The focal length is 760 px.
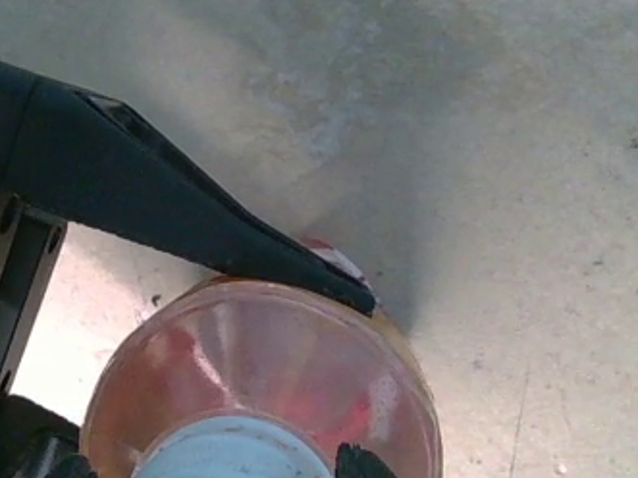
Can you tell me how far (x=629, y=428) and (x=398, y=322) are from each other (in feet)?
0.272

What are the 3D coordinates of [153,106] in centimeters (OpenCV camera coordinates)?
(-6.1, -4.9, 27.4)

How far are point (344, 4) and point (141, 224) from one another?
16.3cm

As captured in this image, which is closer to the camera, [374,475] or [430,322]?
[374,475]

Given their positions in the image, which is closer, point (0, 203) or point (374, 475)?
point (374, 475)

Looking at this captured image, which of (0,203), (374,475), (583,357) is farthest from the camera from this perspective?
(583,357)

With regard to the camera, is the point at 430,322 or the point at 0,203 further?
the point at 430,322

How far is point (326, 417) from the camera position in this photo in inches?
5.18

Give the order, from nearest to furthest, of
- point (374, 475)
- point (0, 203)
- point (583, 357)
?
point (374, 475) < point (0, 203) < point (583, 357)

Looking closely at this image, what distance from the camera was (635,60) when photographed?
268 mm

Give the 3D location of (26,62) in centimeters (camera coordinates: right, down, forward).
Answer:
(-11.2, -6.8, 27.6)

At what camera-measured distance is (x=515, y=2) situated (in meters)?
0.269

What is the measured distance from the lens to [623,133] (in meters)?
0.268

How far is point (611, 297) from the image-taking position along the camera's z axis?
269mm

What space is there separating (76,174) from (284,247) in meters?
0.042

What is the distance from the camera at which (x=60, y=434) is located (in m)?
0.189

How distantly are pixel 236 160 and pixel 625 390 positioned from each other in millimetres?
153

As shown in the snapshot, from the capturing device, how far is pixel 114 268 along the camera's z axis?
0.904 ft

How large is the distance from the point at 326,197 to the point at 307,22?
63 millimetres

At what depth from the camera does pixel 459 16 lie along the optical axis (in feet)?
0.885

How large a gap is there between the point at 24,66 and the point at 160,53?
5.4 cm

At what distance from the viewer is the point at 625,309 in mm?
269

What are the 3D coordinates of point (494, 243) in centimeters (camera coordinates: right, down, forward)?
(5.9, 0.2, 27.0)
